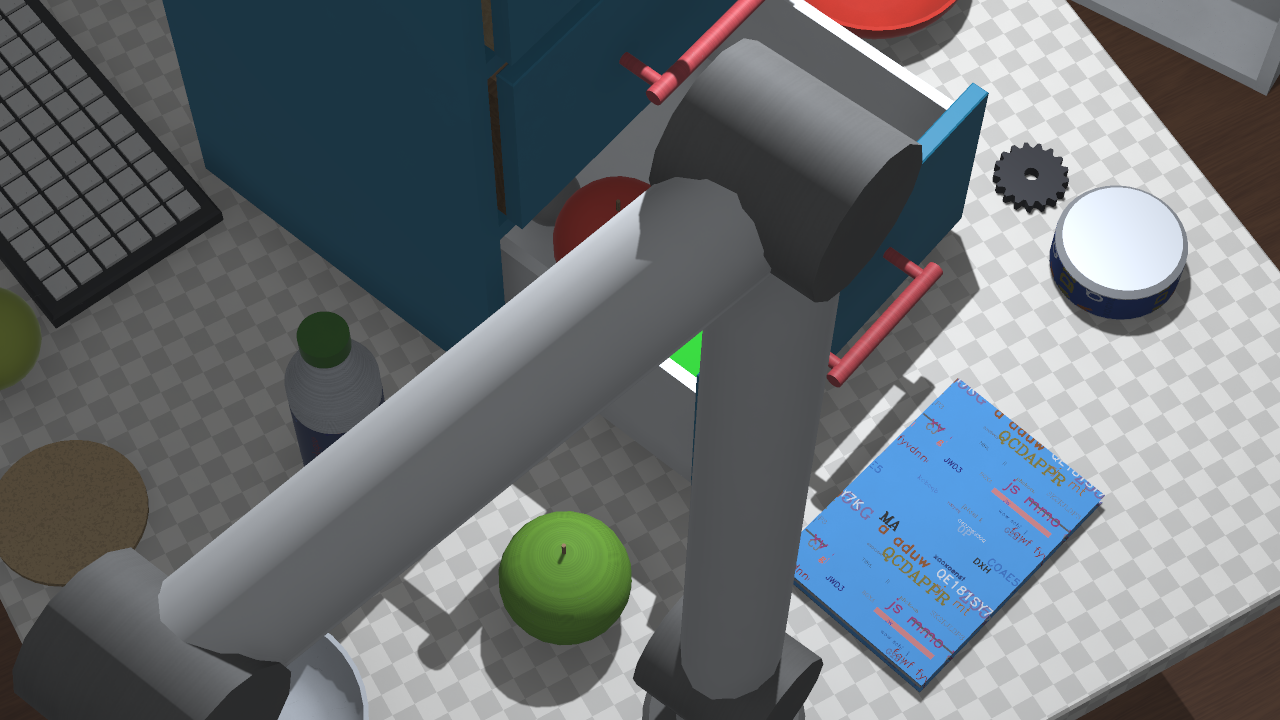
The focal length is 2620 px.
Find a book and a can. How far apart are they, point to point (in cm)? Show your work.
Book: at (940, 533), depth ~ 160.2 cm
Can: at (1118, 252), depth ~ 167.0 cm
Gap in the image plane ~ 21.2 cm
Depth gap = 167.0 - 160.2 = 6.8 cm
Straight-line distance = sqrt(gap in the image plane**2 + depth gap**2) = sqrt(21.2**2 + 6.8**2) = 22.3 cm
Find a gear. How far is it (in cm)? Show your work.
Position in the image: (1025, 188)
Edge pixels: (994, 167), (1066, 187)
Size in pixels = sqrt((1066 - 994)**2 + (187 - 167)**2) = 75 px
Physical size ~ 4.9 cm
Distance from the camera = focal length * physical size / size in pixels = 2620 * 4.9 / 75 = 171.2 cm
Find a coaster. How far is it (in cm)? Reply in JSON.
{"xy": [69, 509], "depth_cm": 161.4}
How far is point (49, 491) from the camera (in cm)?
162.0
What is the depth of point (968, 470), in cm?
162.3
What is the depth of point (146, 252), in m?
1.690
